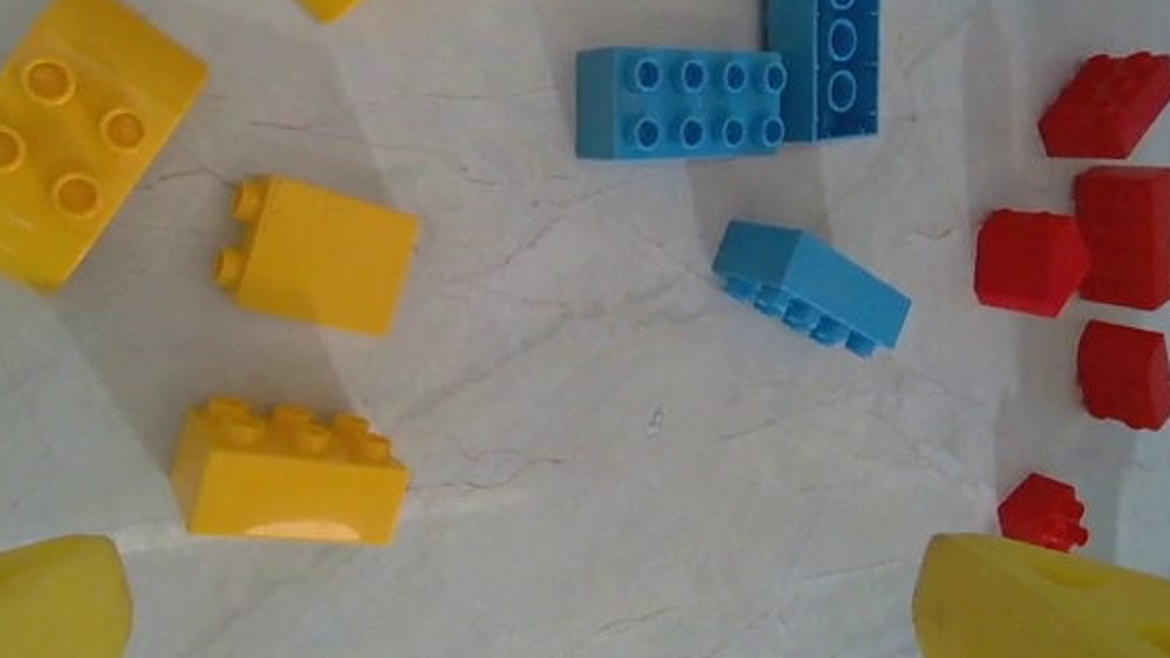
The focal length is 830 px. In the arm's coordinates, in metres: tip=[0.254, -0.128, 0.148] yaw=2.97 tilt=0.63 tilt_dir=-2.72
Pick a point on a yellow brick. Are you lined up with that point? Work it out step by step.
Yellow brick: pixel (288, 472)
Where the gripper would land if lowered vertically: (245, 355)
Error right in the picture ≈ 0.002 m
Error up in the picture ≈ -0.021 m
Picture right, in the arm's axes = (cos(yaw), sin(yaw)) = (cos(2.97), sin(2.97)) = (-0.985, 0.171)
Picture up, in the arm's axes = (-sin(yaw), cos(yaw)) = (-0.171, -0.985)
Move = error right × picture right + error up × picture up = 0.002 × (-0.985, 0.171) + (-0.021) × (-0.171, -0.985) = (0.002, 0.021) m
Goal = tip + move = (0.254, -0.128) + (0.002, 0.021) = (0.256, -0.107) m
Length of the move = √(0.002² + 0.021²) = 0.021 m
Lined up (within 0.02 m)? 0.021 ≥ 0.02, so no
